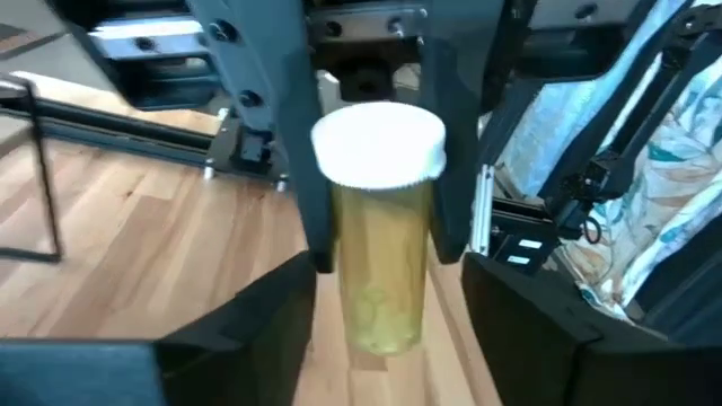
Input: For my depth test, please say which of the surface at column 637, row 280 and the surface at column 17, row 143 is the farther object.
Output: the surface at column 637, row 280
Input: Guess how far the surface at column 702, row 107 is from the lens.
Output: 1905 millimetres
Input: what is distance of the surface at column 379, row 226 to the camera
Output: 98 millimetres
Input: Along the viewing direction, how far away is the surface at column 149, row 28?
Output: 109 millimetres
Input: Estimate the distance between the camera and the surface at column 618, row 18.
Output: 111 millimetres
